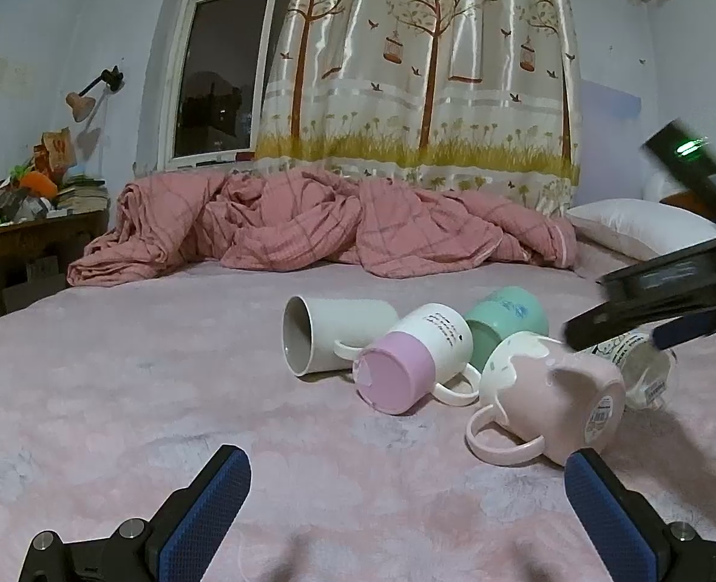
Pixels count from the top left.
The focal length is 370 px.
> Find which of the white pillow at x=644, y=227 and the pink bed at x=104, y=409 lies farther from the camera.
white pillow
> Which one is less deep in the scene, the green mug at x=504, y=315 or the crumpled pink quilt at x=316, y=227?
green mug
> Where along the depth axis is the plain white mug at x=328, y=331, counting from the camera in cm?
35.4
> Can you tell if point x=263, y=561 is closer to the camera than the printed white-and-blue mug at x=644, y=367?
Yes.
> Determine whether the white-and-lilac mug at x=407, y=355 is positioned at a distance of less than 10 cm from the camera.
No.
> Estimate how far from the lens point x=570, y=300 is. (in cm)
71.6
